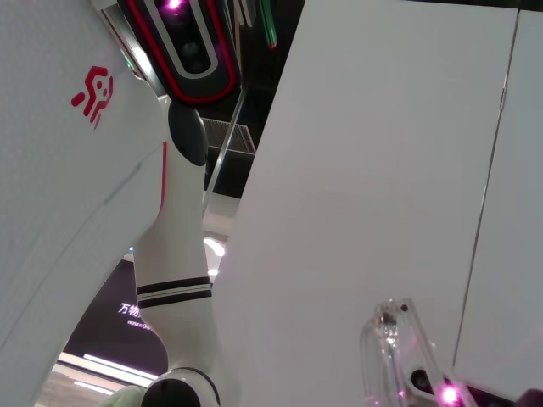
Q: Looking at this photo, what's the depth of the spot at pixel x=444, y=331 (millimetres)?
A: 757 millimetres.
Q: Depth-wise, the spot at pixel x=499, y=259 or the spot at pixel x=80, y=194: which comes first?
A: The spot at pixel x=80, y=194.
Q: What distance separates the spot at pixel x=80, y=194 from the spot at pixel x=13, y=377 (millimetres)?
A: 105 millimetres.
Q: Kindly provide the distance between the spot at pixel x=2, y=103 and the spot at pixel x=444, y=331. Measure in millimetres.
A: 686 millimetres.
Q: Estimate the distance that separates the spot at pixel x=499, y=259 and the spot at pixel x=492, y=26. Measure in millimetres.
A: 416 millimetres.
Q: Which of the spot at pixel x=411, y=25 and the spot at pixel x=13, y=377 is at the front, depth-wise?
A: The spot at pixel x=13, y=377.
